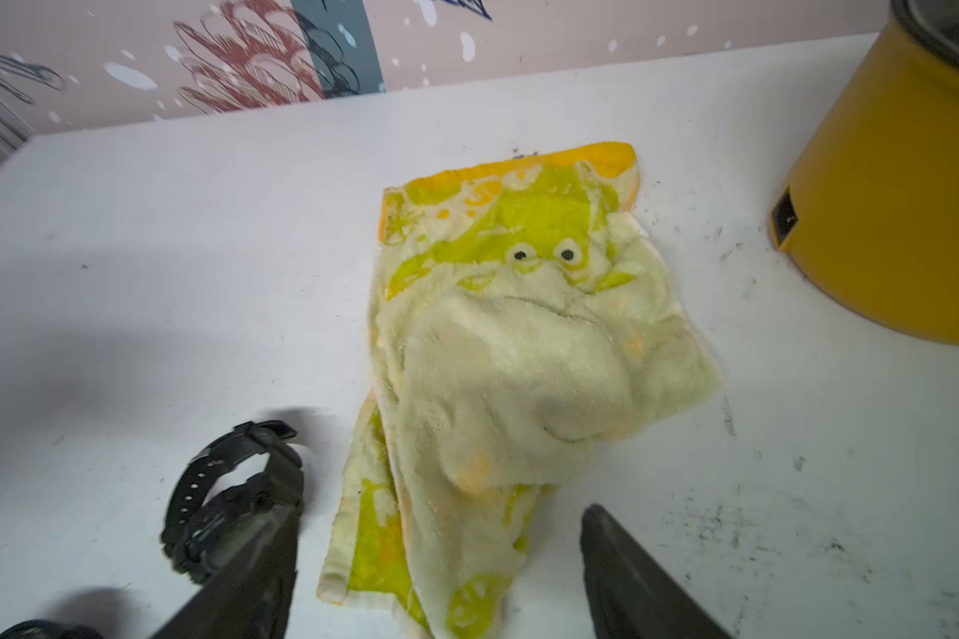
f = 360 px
Tell me how much farther the gripper must advance to line up with the cloth seen at column 537, row 347.
A) 268 millimeters
B) 558 millimeters
C) 129 millimeters
C) 129 millimeters
Is the cloth seen at column 537, row 347 on the gripper's right or left side?
A) right
B) left
A) right
